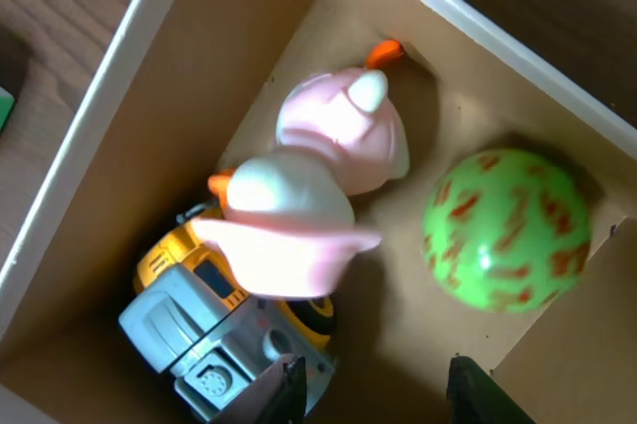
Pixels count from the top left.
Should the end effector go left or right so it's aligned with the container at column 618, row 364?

right

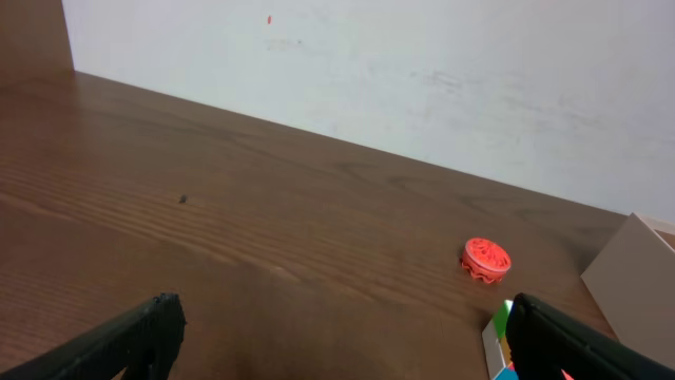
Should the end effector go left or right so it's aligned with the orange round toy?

right

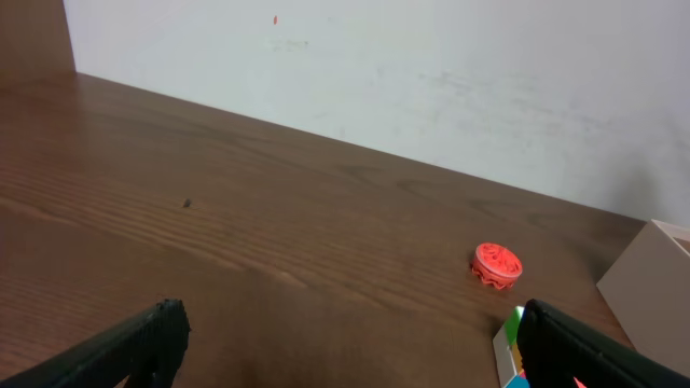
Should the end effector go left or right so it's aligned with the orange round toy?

right

